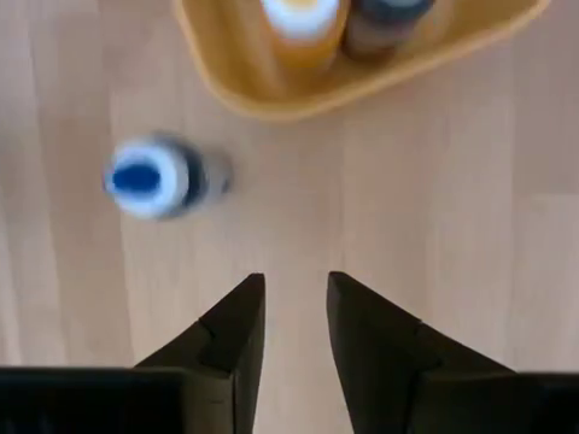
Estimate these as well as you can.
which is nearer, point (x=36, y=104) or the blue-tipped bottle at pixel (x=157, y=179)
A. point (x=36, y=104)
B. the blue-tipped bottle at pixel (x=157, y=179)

B

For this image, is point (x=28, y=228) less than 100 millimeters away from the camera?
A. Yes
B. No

B

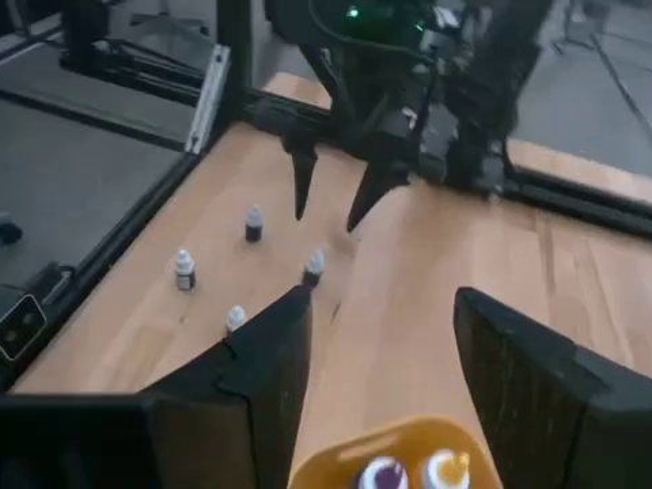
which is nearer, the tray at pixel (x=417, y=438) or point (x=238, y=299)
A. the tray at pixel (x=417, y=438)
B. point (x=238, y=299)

A

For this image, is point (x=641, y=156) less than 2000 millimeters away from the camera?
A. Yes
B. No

B

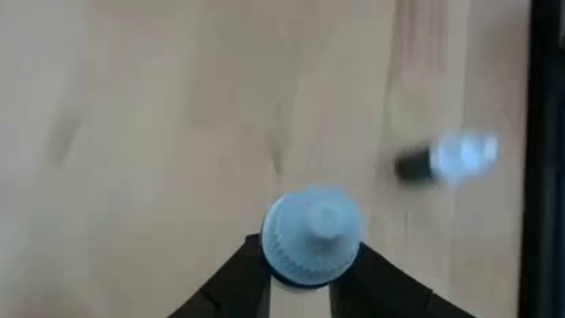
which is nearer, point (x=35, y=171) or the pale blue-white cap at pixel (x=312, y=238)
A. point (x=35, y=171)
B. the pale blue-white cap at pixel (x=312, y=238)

B

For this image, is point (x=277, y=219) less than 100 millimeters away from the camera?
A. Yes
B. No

A

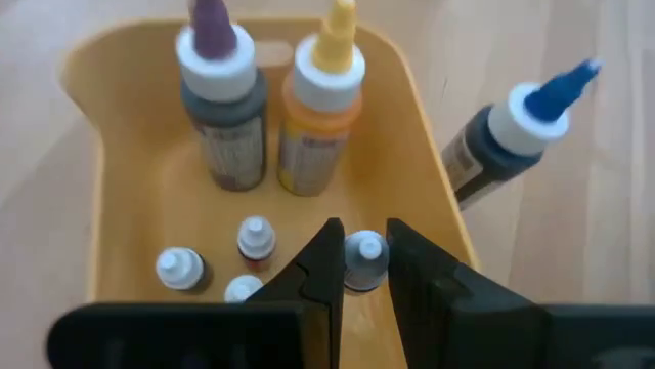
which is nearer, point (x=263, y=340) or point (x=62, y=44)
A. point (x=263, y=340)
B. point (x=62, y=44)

A

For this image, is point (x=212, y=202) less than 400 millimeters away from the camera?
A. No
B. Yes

B

